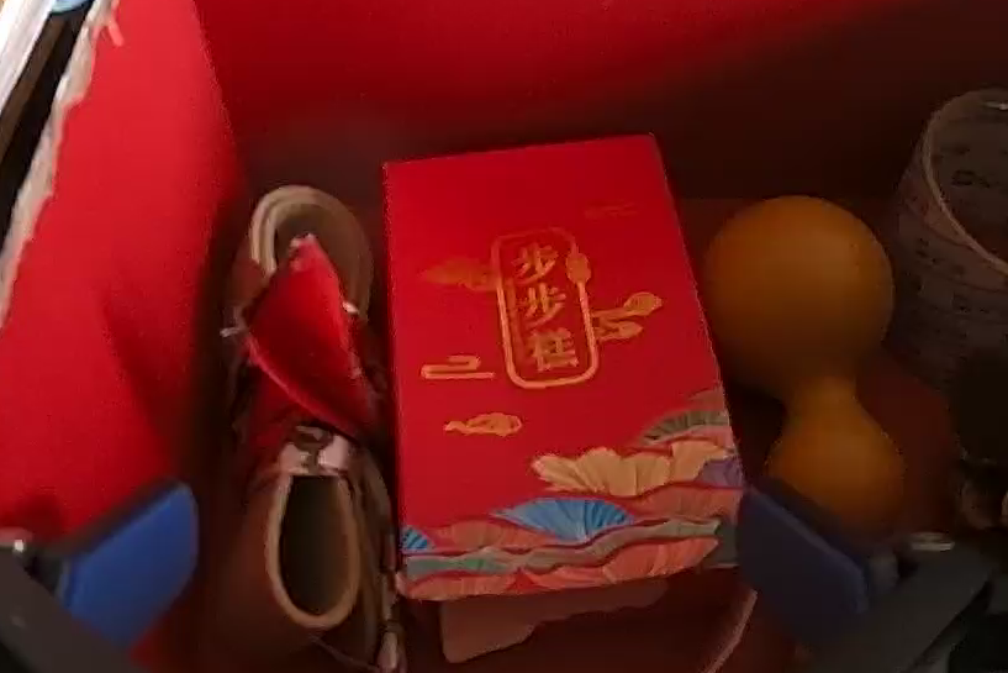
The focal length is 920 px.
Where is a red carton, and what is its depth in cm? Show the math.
Position in the image: (566, 437)
Opposite edges: (394, 379), (713, 354)
Apparent size = √((713 − 394)² + (379 − 354)²) = 320 px
True size ≈ 8.0 cm
Depth = focal length × true size / apparent size = 920 × 8.0 / 320 = 23.0 cm
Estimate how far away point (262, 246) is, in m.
0.256
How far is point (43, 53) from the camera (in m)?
0.413
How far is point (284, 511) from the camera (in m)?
0.217
